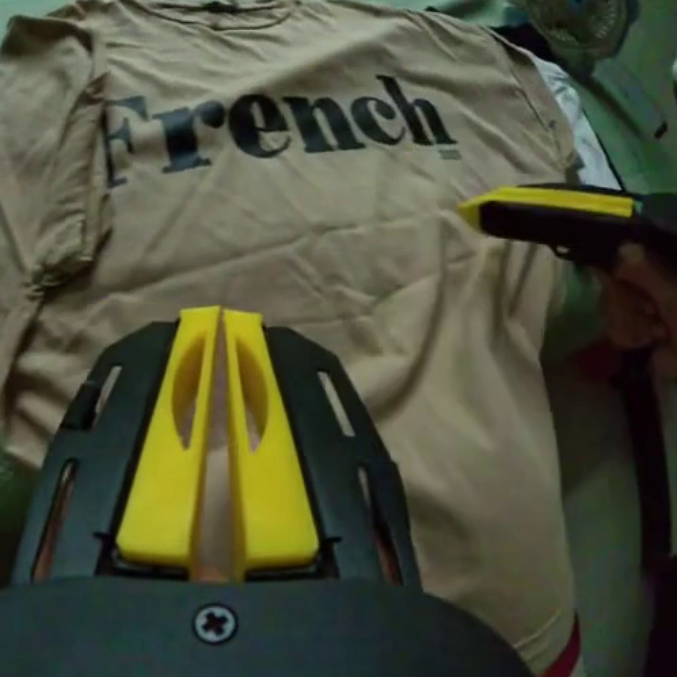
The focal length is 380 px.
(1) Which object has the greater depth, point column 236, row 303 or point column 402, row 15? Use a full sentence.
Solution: Between point column 236, row 303 and point column 402, row 15, the more distant from the lens is point column 402, row 15.
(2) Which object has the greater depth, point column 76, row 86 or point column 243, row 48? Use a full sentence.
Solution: Between point column 76, row 86 and point column 243, row 48, the more distant from the lens is point column 243, row 48.
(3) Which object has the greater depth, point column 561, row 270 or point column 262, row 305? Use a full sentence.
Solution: Between point column 561, row 270 and point column 262, row 305, the more distant from the lens is point column 561, row 270.
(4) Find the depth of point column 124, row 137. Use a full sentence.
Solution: From where the picture was taken, point column 124, row 137 is about 0.269 m away.
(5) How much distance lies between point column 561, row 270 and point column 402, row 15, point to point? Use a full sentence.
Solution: In the real scene, point column 561, row 270 and point column 402, row 15 are separated by 0.412 m, point to point.
